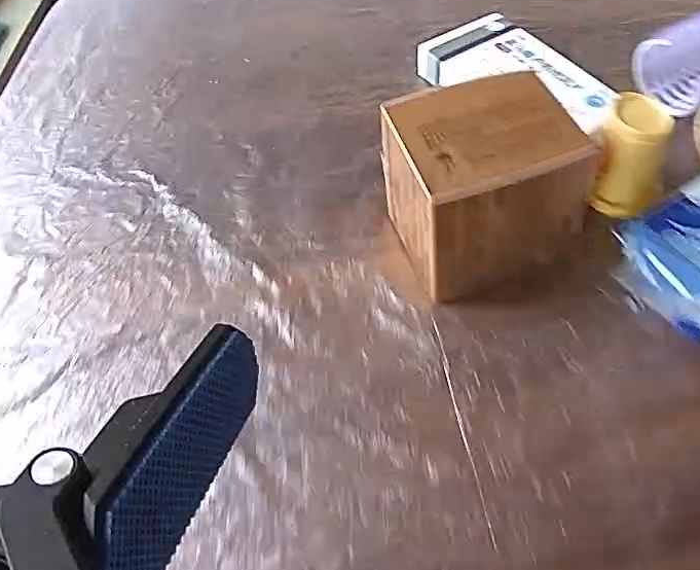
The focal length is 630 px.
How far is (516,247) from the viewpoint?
20.7 cm

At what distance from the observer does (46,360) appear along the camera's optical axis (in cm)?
22.7

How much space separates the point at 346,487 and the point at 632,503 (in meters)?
0.087

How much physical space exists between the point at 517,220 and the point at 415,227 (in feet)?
0.109

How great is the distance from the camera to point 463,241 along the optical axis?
195 mm

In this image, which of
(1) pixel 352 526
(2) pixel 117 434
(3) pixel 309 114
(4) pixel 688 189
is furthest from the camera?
(3) pixel 309 114

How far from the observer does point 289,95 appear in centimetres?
29.4

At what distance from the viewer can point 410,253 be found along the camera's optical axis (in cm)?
22.8

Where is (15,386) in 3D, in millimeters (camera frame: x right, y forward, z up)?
(-133, 222, -44)

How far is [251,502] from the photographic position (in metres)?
0.191

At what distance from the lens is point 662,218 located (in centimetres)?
19.8

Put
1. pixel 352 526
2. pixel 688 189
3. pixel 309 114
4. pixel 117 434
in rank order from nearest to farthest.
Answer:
pixel 117 434
pixel 352 526
pixel 688 189
pixel 309 114

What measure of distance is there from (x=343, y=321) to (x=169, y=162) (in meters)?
0.118

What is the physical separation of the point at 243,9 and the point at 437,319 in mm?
232

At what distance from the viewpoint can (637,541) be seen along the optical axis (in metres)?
0.165

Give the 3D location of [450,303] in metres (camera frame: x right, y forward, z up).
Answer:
(0.035, 0.222, -0.006)

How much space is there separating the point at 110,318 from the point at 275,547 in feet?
0.351

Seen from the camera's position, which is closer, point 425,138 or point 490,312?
point 425,138

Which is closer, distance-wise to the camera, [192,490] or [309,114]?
[192,490]

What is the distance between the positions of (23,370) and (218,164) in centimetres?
12.4

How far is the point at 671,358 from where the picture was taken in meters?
0.195

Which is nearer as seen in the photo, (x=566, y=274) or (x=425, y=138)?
(x=425, y=138)

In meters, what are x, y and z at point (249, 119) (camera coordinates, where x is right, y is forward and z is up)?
(-0.049, 0.288, 0.075)
